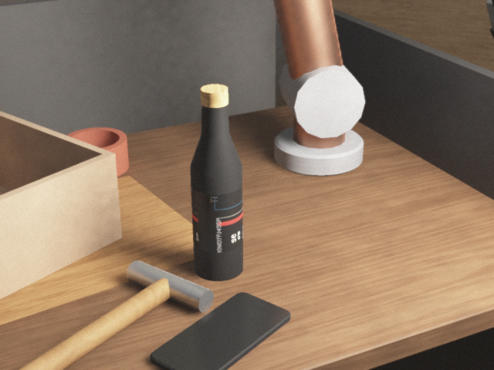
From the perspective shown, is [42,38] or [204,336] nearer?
[204,336]

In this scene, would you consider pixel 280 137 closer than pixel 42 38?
Yes

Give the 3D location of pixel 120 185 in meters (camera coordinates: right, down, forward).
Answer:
(-0.187, 0.001, 1.224)

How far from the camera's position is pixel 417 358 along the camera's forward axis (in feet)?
4.71

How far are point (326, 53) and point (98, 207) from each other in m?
0.41

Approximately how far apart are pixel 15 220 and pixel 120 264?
146 mm

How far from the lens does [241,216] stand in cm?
96.7

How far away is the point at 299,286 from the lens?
97.1 cm

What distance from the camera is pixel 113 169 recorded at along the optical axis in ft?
3.39

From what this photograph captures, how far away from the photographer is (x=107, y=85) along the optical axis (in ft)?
5.22

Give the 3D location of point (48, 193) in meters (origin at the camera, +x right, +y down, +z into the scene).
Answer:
(-0.232, 0.009, 0.962)

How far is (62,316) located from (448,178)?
2.032 ft

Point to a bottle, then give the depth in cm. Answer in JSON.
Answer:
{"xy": [216, 193], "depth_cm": 93.2}

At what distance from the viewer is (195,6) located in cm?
161.0

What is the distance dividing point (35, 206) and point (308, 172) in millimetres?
448

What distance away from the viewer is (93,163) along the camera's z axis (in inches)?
39.50

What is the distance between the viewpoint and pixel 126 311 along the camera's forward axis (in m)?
0.89

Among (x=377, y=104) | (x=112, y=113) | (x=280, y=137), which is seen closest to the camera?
(x=280, y=137)
